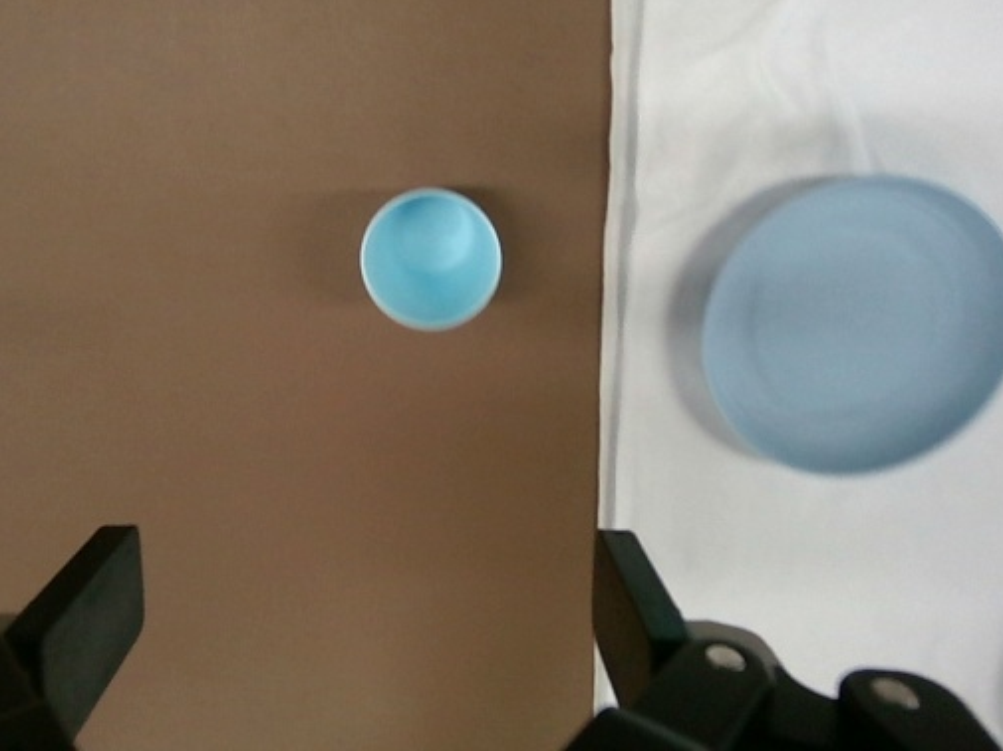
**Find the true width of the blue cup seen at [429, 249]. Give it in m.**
Roughly 0.080 m.

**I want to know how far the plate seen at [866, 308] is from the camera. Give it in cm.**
The depth is 49.0 cm.

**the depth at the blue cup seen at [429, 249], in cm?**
Its depth is about 48.2 cm.

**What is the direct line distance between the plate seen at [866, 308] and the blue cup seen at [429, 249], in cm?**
My estimate is 28.3 cm.

